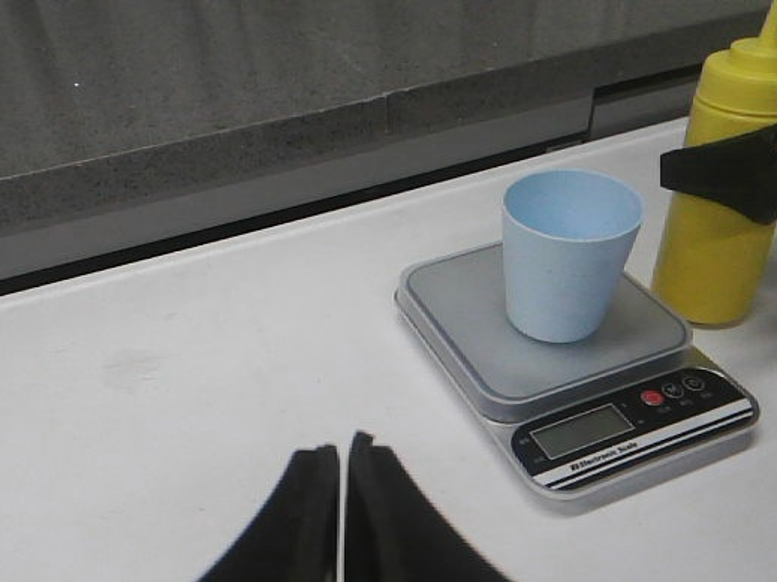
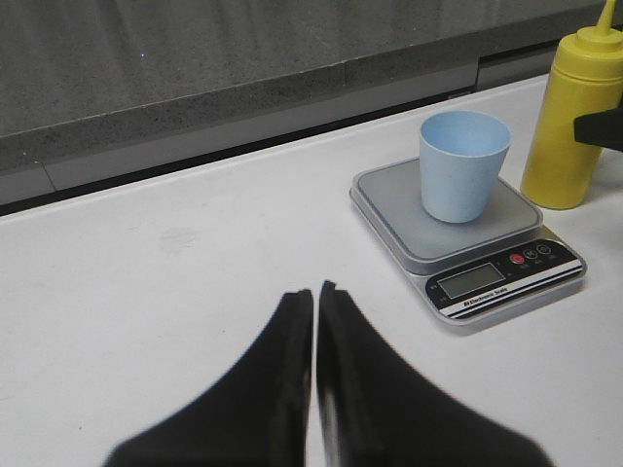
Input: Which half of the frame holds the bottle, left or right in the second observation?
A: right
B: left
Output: A
